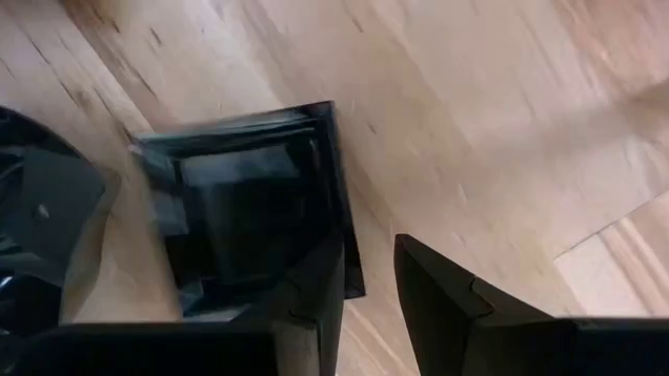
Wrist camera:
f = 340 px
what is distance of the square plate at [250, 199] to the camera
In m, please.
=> ~0.123 metres
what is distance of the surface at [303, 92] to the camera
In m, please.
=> ~0.117 metres
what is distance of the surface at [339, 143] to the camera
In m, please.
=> ~0.117 metres
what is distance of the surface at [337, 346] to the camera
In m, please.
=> ~0.086 metres
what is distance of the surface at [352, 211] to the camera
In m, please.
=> ~0.120 metres
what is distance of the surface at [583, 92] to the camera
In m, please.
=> ~0.108 metres
